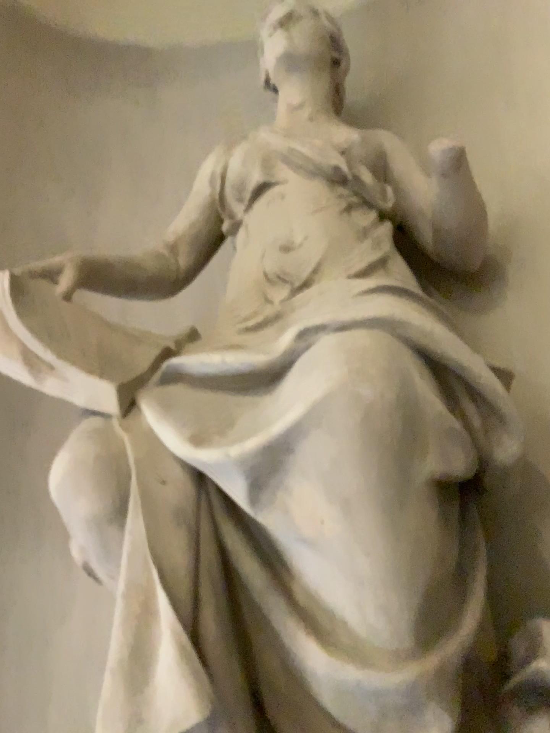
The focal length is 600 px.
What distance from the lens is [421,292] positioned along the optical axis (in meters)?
2.30

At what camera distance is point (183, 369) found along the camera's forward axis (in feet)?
4.81

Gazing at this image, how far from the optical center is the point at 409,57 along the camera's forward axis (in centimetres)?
291

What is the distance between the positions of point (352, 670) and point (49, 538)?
166 cm

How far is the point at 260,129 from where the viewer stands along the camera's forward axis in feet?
7.79

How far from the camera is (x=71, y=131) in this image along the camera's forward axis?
3.09 metres

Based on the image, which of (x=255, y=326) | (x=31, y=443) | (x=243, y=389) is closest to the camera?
(x=243, y=389)

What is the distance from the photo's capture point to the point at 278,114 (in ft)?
7.87

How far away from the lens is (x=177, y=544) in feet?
3.94

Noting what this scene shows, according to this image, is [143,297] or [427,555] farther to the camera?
[143,297]

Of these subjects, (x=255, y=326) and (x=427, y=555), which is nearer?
(x=427, y=555)

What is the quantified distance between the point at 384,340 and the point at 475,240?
43.8 inches

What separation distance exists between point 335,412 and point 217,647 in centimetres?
52

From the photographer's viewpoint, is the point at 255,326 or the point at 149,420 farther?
the point at 255,326

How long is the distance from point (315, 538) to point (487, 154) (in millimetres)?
1976

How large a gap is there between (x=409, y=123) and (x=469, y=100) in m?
0.29

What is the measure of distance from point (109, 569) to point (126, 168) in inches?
92.1

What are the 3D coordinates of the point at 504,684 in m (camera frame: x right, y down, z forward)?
(0.50, 0.70, 1.32)

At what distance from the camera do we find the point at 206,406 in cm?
132

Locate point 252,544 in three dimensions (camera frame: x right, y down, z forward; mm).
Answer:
(-50, 371, 1244)

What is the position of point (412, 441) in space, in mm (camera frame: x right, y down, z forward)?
(249, 140, 1102)

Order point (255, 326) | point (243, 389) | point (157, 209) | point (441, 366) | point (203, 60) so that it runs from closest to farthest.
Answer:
point (441, 366) < point (243, 389) < point (255, 326) < point (157, 209) < point (203, 60)

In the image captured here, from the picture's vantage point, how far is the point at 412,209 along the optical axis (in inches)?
88.3
